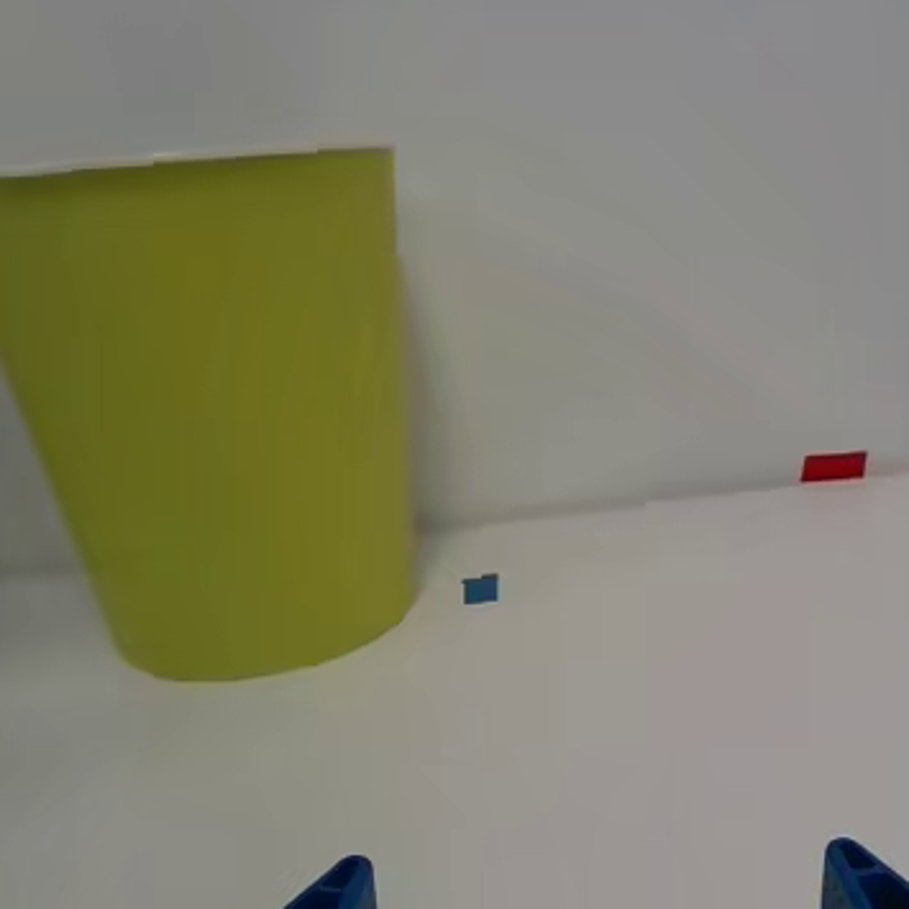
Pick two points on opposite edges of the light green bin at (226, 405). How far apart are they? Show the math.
Real size ~ 22.9 cm
Edge pixels: (186, 161), (224, 679)
Size in pixels = sqrt((224 - 186)**2 + (679 - 161)**2) = 519 px
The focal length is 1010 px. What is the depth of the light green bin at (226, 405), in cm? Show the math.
Depth = focal length * real size / size in pixels = 1010 * 22.9 / 519 = 44.6 cm
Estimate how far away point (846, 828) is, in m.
0.35
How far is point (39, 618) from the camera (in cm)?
56.2
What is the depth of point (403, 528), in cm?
51.8
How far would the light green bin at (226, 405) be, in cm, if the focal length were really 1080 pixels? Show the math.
Depth = focal length * real size / size in pixels = 1080 * 22.9 / 519 = 47.7 cm
